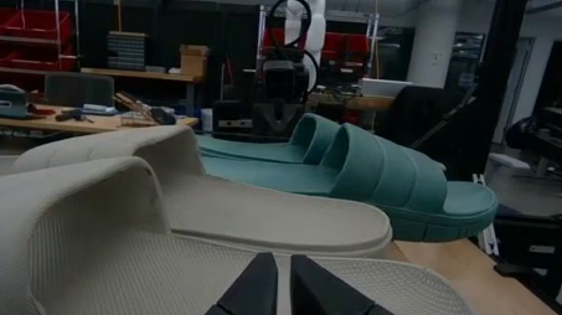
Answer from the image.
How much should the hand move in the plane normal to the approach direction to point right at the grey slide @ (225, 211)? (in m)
0.023m to the left / 0.028m down

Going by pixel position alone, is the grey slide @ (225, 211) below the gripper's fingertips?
No

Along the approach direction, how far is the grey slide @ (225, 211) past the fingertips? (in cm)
About 12.7cm

